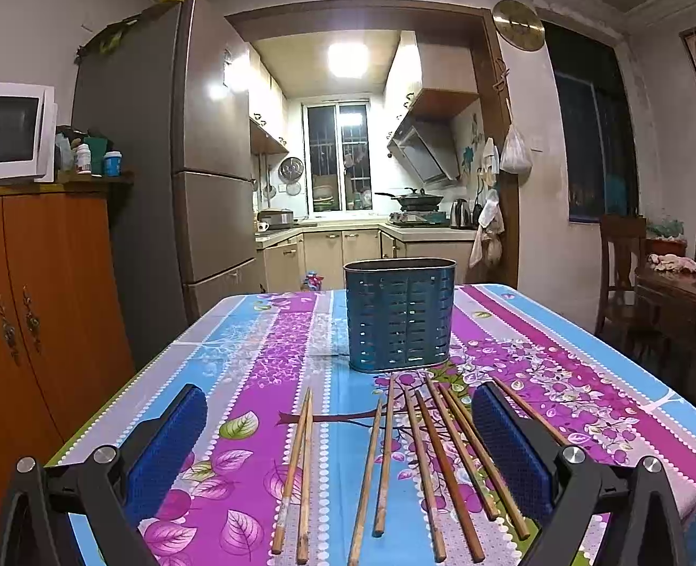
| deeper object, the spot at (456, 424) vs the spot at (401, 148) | The spot at (401, 148) |
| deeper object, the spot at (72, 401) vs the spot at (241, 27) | The spot at (241, 27) |
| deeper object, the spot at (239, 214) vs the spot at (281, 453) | The spot at (239, 214) |
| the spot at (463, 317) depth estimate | 61.9 cm |
